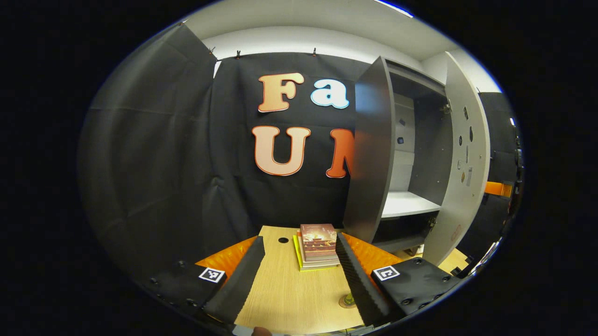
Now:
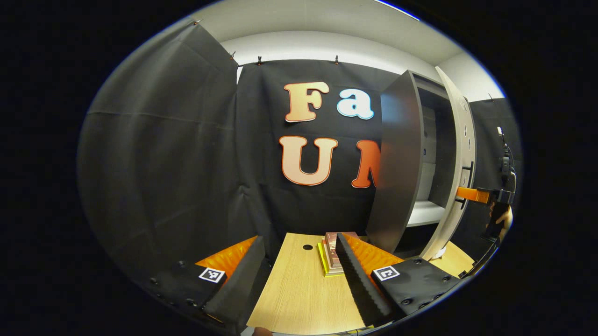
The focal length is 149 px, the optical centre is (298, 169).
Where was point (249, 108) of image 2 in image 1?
[224, 99]
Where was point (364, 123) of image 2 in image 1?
[339, 112]
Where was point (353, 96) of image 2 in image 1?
[328, 86]
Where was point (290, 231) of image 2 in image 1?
[266, 223]
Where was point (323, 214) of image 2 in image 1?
[298, 206]
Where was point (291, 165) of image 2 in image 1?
[263, 155]
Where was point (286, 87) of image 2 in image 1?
[260, 78]
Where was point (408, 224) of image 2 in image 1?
[383, 215]
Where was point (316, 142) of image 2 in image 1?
[289, 131]
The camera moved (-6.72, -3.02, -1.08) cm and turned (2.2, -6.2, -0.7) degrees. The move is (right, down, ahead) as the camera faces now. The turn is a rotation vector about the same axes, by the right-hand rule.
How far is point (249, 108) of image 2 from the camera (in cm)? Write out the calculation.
In image 1: (224, 99)
Lens distortion: too large to triangulate
Depth by eye ≈ 85.2 cm
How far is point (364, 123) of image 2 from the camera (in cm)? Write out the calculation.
In image 1: (339, 112)
Lens distortion: too large to triangulate
Depth by eye ≈ 81.2 cm
